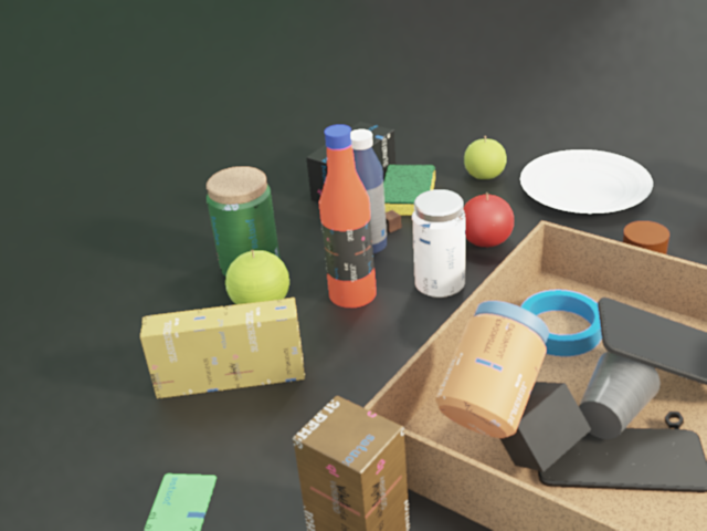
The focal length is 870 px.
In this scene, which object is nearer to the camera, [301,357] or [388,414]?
[388,414]

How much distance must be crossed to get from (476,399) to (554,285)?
370mm

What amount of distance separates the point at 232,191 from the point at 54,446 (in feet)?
1.207

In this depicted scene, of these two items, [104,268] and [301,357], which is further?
[104,268]

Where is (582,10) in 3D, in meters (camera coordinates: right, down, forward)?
(0.513, -0.569, 1.936)

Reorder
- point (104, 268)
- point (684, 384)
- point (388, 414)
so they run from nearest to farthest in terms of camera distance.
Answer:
point (388, 414)
point (684, 384)
point (104, 268)

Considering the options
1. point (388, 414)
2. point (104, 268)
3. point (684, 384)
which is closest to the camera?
point (388, 414)

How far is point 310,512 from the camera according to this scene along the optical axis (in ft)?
2.557

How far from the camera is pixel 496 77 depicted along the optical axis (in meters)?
1.661

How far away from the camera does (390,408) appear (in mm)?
875

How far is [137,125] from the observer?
1.601m

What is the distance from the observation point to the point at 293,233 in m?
1.251

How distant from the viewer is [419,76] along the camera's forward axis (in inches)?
66.64

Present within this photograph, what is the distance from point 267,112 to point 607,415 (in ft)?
3.162

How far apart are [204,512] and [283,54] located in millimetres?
1217

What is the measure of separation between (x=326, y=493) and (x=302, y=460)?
0.036m

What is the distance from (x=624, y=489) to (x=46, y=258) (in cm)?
84.6

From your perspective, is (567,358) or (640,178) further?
(640,178)

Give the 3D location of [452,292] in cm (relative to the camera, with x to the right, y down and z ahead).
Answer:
(12.5, 3.4, 109.2)

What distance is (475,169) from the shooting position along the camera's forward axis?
1314 millimetres

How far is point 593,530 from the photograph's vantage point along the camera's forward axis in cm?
71.9

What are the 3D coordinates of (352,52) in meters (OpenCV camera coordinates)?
(-0.001, -0.448, 1.826)

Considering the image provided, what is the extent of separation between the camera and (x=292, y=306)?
0.955m
